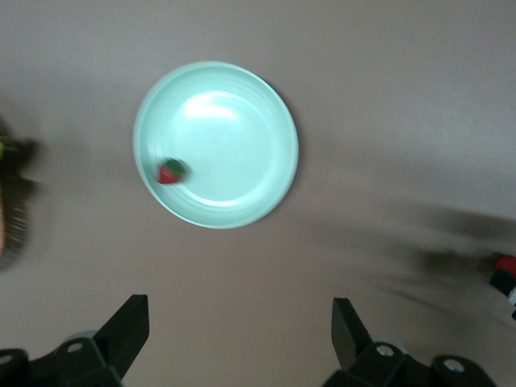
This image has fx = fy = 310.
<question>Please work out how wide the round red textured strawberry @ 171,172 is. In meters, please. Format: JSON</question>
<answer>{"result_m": 0.032}</answer>
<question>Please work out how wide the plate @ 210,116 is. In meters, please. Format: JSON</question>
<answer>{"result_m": 0.201}</answer>
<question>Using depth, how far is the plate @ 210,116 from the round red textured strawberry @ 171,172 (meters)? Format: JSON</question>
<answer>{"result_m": 0.085}</answer>
